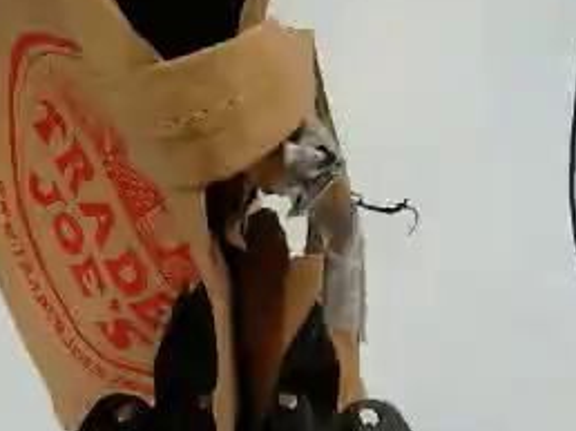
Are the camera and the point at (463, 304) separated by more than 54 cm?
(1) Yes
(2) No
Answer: 1
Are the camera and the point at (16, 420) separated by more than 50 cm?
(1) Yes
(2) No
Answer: 1
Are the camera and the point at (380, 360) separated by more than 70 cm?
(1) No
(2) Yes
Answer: 2
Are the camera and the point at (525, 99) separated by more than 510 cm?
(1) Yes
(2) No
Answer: 2
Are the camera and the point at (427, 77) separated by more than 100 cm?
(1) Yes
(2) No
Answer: 1
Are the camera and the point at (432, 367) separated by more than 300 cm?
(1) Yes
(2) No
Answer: 2
